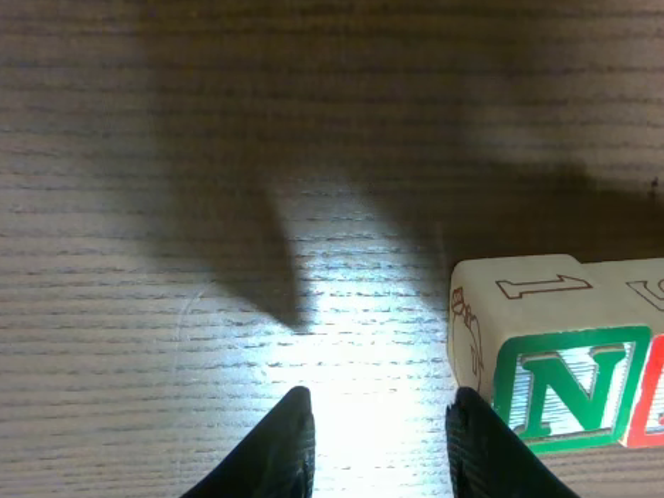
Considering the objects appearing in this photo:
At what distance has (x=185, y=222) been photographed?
0.098 meters

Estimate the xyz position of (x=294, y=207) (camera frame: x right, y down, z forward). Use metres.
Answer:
(-0.008, -0.009, 0.098)

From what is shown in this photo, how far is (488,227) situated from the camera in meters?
0.101

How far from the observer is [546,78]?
0.088 meters

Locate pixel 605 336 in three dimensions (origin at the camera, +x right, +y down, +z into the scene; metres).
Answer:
(0.049, 0.016, 0.078)

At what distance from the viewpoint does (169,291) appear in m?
0.105

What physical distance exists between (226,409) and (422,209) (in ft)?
0.231

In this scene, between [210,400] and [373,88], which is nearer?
[373,88]

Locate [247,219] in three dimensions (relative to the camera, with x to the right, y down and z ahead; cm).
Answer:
(-1.7, -0.6, 9.9)

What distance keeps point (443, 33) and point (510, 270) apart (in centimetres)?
5.0

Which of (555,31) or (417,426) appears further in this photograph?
(417,426)

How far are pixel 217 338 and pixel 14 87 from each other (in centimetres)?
6.2

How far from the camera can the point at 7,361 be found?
11.1 cm

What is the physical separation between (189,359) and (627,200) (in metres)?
0.109

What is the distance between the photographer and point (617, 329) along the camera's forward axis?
78 millimetres

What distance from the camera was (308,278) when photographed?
105 millimetres

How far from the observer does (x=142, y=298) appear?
10.5cm

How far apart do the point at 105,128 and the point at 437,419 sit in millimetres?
105

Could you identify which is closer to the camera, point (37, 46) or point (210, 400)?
point (37, 46)

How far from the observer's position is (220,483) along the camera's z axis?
64 millimetres

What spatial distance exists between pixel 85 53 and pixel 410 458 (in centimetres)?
12.4
